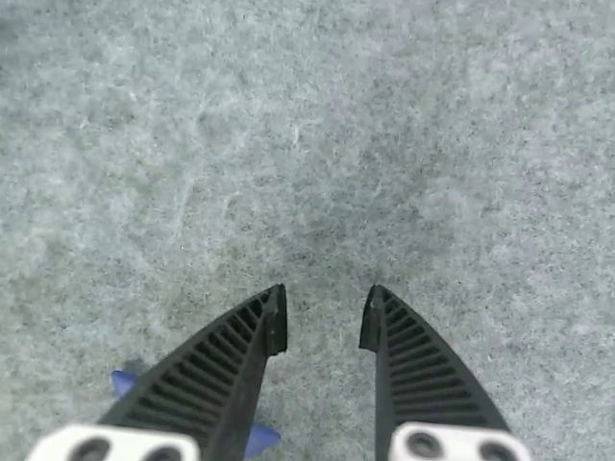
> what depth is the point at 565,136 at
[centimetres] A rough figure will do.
Roughly 20 centimetres.
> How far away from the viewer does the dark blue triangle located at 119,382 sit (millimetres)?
Roughly 162 millimetres from the viewpoint.
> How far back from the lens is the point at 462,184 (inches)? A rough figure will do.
Roughly 8 inches.
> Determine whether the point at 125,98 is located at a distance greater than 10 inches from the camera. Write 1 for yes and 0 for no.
0
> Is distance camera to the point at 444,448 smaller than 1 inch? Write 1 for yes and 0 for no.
0
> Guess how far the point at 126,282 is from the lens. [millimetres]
The camera is 173 millimetres from the point at 126,282.
